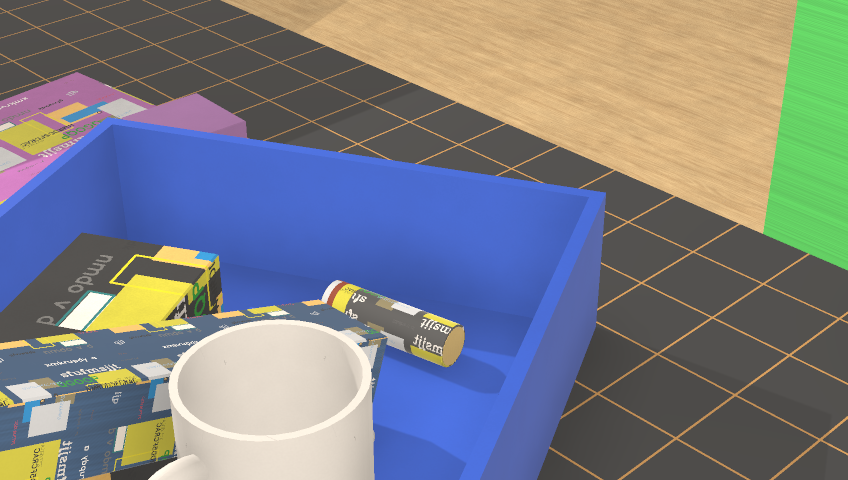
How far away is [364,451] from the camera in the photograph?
46.0 cm

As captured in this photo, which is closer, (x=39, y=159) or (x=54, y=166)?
(x=54, y=166)

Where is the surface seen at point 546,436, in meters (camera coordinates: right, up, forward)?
(0.052, -0.083, 0.566)

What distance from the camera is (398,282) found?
0.67 metres

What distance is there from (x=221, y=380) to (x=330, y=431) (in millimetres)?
68

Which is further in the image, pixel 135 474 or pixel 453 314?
pixel 453 314

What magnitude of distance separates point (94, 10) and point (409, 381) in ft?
1.75

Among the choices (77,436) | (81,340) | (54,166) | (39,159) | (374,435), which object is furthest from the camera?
(39,159)

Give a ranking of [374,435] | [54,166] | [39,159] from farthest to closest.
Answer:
[39,159] → [54,166] → [374,435]

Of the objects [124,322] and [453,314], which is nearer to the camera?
[124,322]

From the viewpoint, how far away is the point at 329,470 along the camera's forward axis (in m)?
0.45

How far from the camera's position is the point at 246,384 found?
1.629 feet

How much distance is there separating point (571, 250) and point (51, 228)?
0.25 meters

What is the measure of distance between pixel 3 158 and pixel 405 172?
0.25 metres

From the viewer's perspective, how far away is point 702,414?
0.60m

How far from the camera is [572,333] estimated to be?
0.59 metres

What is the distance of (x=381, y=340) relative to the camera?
1.844 ft

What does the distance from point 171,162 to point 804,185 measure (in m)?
1.39

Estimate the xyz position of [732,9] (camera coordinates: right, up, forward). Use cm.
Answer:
(69.6, 52.0, 301.9)

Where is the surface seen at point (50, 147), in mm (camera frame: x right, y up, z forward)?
(-212, 52, 759)

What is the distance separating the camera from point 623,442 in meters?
0.58

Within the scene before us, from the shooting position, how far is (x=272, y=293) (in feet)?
2.22

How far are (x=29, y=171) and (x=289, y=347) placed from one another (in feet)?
1.00
